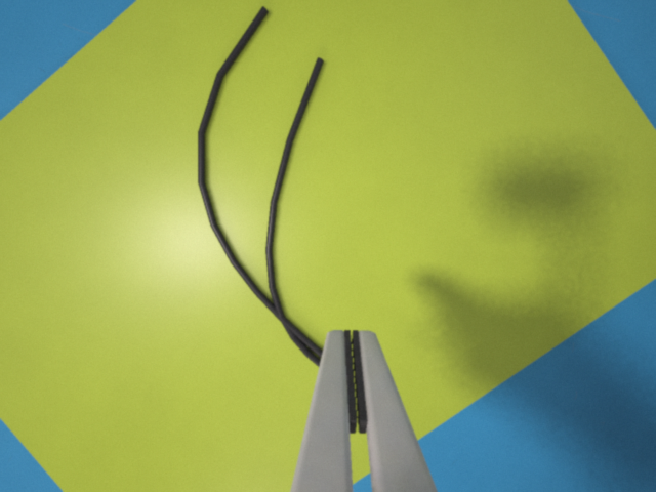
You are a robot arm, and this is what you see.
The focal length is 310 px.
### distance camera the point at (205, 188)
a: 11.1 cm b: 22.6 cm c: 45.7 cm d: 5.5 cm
b: 22.6 cm

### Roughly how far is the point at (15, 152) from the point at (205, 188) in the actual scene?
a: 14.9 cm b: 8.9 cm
a: 14.9 cm

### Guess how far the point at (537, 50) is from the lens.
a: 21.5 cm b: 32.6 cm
a: 21.5 cm

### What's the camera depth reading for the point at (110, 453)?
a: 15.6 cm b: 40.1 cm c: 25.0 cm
c: 25.0 cm

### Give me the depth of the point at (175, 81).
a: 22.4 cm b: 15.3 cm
a: 22.4 cm

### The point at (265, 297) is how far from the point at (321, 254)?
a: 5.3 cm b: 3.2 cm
a: 5.3 cm

